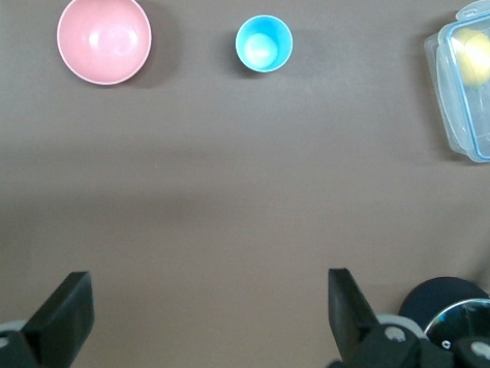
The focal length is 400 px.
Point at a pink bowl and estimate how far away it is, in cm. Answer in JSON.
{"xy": [103, 31], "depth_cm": 60.2}
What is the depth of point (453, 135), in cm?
59.4
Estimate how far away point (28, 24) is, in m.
0.615
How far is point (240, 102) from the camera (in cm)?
62.1
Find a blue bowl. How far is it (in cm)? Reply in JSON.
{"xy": [264, 39], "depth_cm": 60.0}
